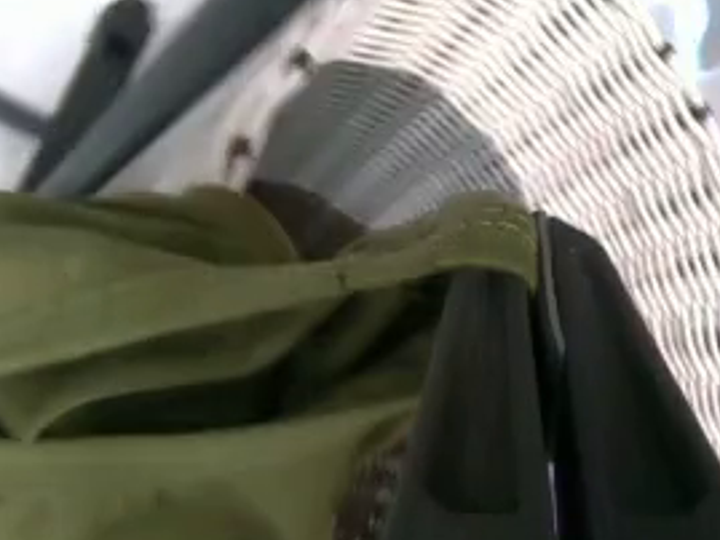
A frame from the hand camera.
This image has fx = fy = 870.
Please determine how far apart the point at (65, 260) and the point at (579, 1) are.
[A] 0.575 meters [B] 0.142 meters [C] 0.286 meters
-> [C]
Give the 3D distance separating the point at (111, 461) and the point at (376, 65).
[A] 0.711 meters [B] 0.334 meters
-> [B]
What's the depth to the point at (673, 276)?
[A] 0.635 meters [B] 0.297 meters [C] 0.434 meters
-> [C]
